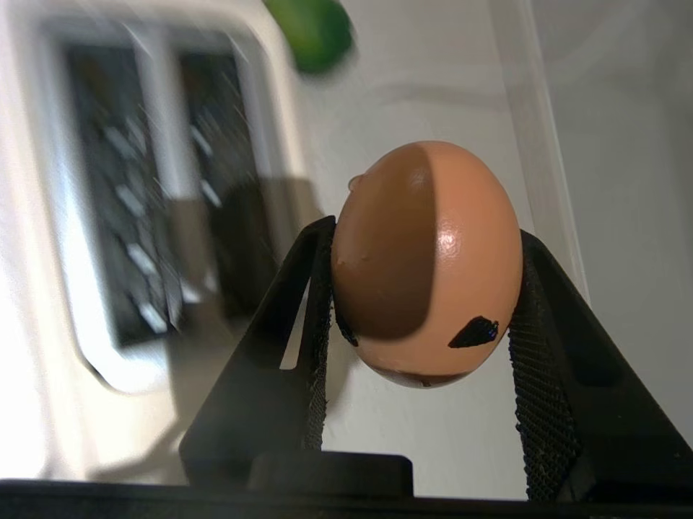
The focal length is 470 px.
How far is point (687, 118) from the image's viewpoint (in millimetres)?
403

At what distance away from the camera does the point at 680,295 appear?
431 mm

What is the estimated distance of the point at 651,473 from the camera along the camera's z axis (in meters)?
0.07

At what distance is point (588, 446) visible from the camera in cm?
6.9

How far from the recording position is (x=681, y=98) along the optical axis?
0.40 m

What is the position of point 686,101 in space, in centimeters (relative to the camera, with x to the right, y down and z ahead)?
(30.9, -14.4, 40.1)

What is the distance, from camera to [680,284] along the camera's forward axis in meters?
0.43

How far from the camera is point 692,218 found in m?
0.41

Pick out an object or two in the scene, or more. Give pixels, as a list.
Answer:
- egg (427,263)

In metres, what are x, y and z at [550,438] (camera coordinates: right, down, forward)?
(0.037, 0.033, 0.082)

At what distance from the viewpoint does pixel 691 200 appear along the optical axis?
413 millimetres
